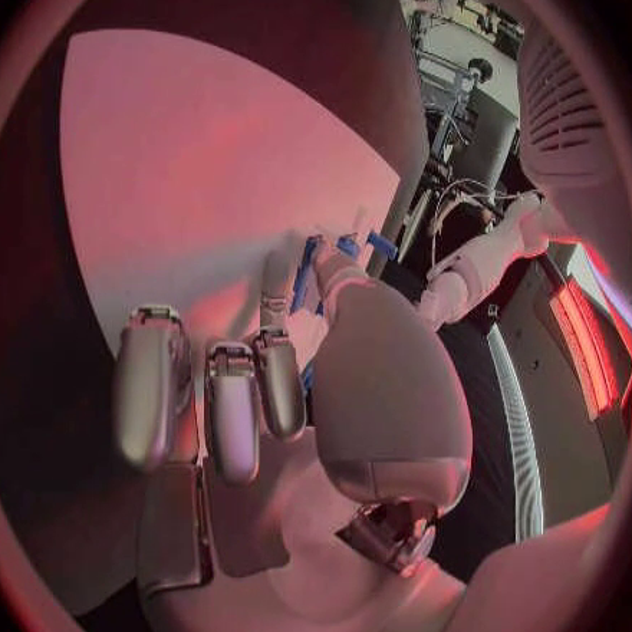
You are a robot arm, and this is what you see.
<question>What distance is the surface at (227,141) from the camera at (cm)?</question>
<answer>6.0 cm</answer>
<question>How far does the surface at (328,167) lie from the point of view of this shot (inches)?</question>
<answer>4.7 in</answer>
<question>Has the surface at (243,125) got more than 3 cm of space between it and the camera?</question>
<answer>Yes</answer>
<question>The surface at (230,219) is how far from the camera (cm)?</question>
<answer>7.9 cm</answer>
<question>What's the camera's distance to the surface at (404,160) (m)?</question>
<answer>0.273 m</answer>
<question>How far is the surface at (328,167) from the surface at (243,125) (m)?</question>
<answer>0.073 m</answer>
